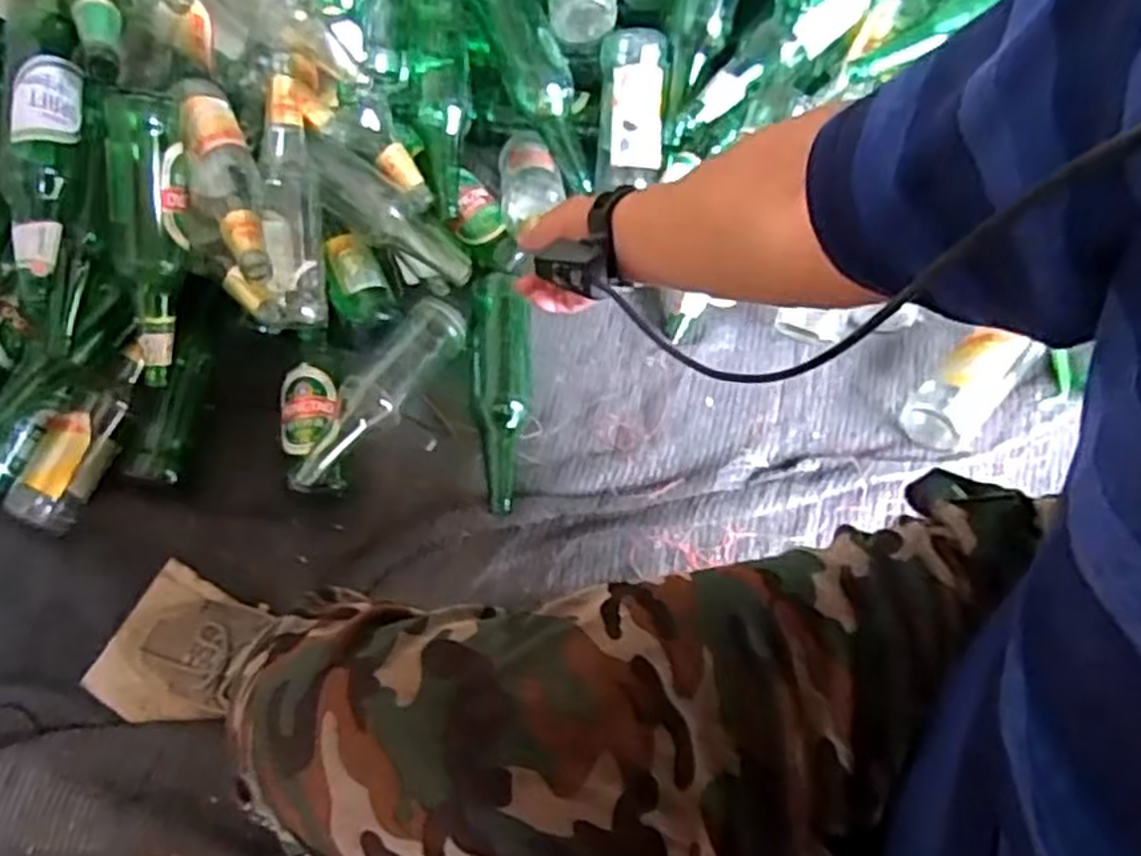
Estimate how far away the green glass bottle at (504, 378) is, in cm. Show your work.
Opposite edges: (500, 271), (498, 515)
Physical span ~ 25.8 cm
Apparent span = sqrt((500 - 498)**2 + (515 - 271)**2) = 244 px
Focal length ~ 830 px
Depth = focal length * physical span / apparent span = 830 * 25.8 / 244 = 87.8 cm
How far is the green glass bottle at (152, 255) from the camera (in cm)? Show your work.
Opposite edges: (137, 92), (157, 387)
Physical span ~ 27.9 cm
Apparent span = sqrt((157 - 137)**2 + (387 - 92)**2) = 296 px
Depth = focal length * physical span / apparent span = 830 * 27.9 / 296 = 78.2 cm
